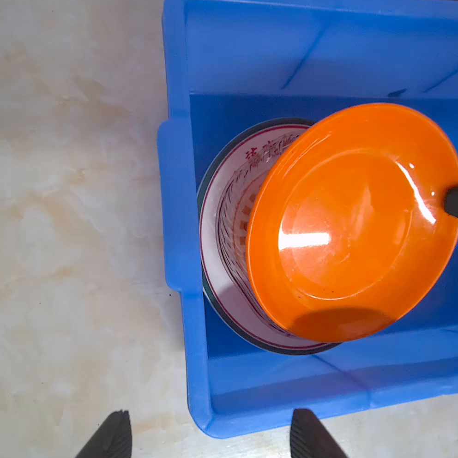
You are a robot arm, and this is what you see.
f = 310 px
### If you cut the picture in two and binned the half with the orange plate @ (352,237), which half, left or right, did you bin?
right

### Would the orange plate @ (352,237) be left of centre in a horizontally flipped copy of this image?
yes

